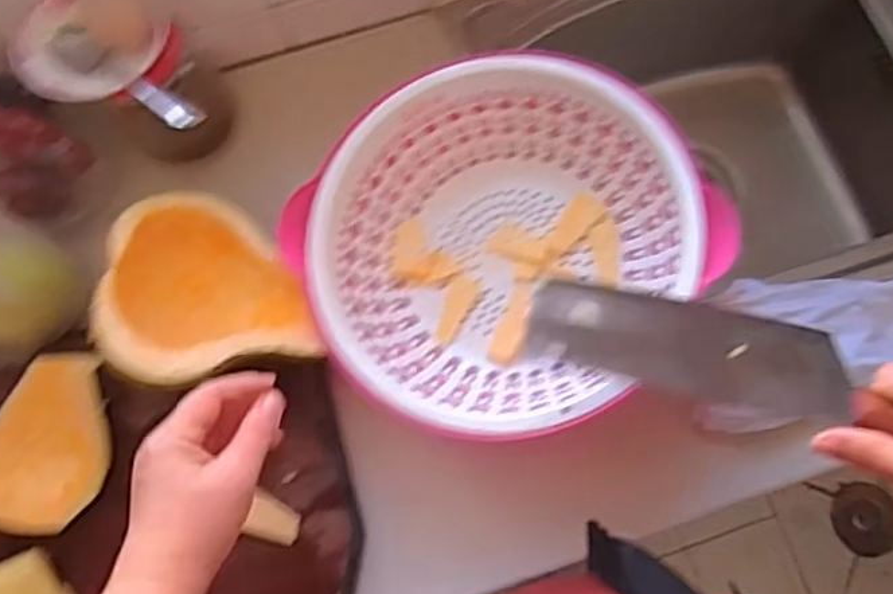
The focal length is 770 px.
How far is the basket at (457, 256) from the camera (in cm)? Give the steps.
Opposite edges: (633, 85), (372, 398)
True size ≈ 31.7 cm
Apparent size = √((633 - 372)² + (398 - 85)²) = 408 px
Depth = focal length · true size / apparent size = 770 · 31.7 / 408 = 59.8 cm
